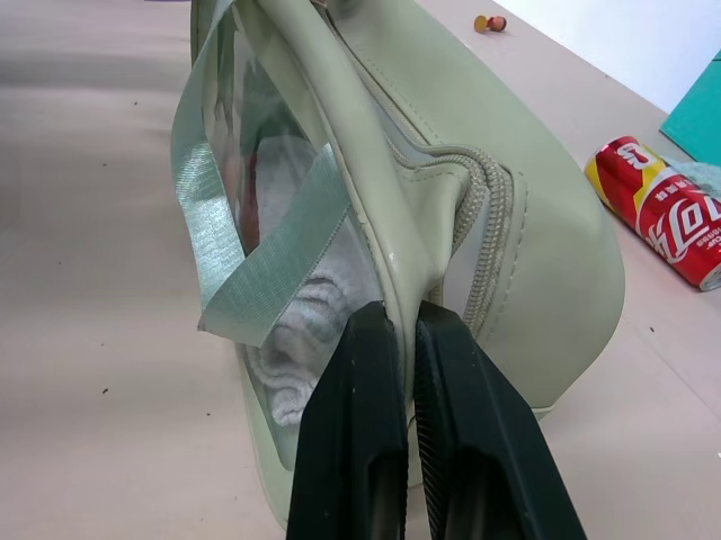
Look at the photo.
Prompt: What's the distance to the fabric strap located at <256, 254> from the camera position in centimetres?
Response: Around 13.2cm.

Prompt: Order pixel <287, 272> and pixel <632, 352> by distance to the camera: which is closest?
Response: Pixel <287, 272>.

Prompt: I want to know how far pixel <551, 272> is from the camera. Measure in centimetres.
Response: Around 10.3cm.

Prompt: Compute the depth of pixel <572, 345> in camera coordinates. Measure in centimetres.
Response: Around 11.8cm.

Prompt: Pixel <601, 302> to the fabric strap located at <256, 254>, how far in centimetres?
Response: Around 9.4cm.

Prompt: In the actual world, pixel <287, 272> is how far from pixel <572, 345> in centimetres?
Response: Around 8.0cm.

